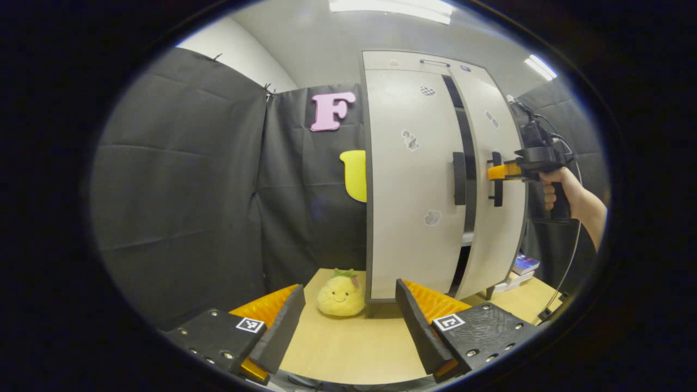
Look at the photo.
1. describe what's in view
A fisheye view over a gripper's two jaws shows a light cabinet with dark handles, a smiling yellow plush on a wooden surface, black curtains with a pink letter F, and a hand on the right holding another gripper at a cabinet door.
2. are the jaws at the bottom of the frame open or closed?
Open, nothing between them.
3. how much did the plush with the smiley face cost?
Can't tell its price from the photo.
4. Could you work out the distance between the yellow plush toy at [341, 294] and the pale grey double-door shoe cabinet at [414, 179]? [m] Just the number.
0.493
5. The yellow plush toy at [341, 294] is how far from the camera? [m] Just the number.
0.533
